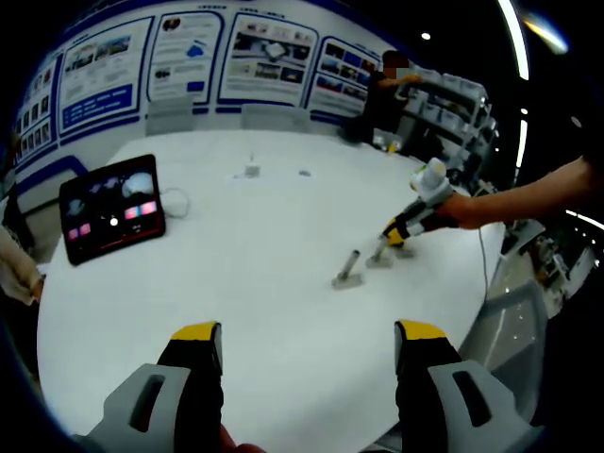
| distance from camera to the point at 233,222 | 35.6 cm |
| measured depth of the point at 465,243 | 52.8 cm |
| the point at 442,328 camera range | 25.7 cm |
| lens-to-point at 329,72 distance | 183.8 cm |
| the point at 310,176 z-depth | 59.4 cm |
